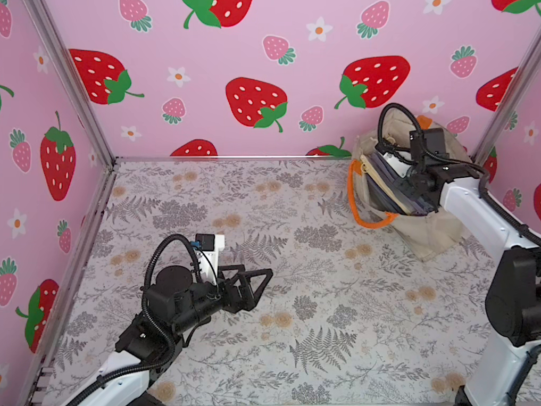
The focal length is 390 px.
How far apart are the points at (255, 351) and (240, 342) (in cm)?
3.9
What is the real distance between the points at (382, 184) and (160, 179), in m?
0.659
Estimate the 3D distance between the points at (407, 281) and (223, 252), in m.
0.477
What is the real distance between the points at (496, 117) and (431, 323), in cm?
64.7
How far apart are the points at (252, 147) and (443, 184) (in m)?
0.696
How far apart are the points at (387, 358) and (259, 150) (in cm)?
70.6
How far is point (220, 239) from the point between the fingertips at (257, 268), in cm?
10.9
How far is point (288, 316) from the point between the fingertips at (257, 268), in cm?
21.0
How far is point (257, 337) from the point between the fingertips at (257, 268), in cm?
21.0
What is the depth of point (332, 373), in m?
0.838
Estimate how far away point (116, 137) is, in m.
1.205
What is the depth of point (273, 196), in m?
1.145
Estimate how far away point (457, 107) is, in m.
1.134
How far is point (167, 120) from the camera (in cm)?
116.4
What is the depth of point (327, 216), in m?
1.102
